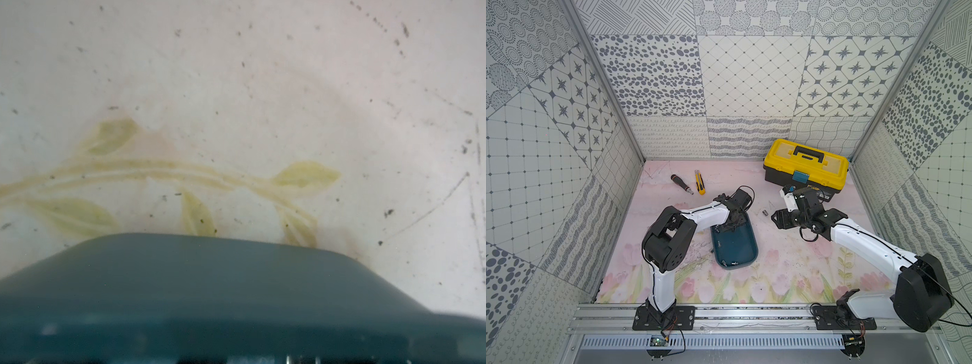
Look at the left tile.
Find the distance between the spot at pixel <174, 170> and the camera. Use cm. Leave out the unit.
9.5
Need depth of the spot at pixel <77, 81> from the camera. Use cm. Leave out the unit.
9.1
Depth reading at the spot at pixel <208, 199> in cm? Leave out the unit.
9.7
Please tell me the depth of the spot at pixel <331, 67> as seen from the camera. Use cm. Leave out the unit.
9.2
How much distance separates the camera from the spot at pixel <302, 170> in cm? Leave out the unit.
9.7
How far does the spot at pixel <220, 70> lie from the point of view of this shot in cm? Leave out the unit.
9.2
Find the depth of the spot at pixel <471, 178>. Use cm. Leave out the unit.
10.0
